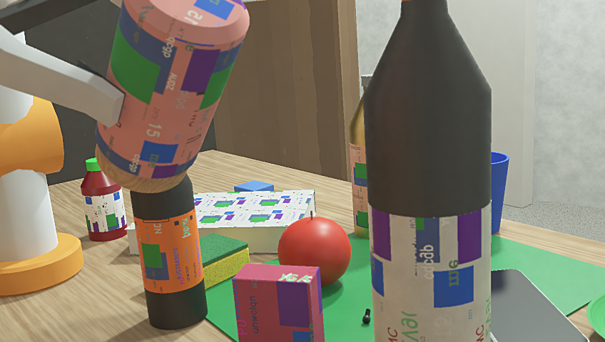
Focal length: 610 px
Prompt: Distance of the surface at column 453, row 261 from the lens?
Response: 0.409 m.

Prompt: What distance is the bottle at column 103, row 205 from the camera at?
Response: 0.856 m.

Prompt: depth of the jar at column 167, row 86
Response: 0.316 m.

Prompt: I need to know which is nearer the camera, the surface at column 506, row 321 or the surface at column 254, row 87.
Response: The surface at column 506, row 321.

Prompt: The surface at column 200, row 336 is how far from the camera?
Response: 0.586 m.

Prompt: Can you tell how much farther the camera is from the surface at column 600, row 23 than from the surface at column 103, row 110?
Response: 2.135 m.

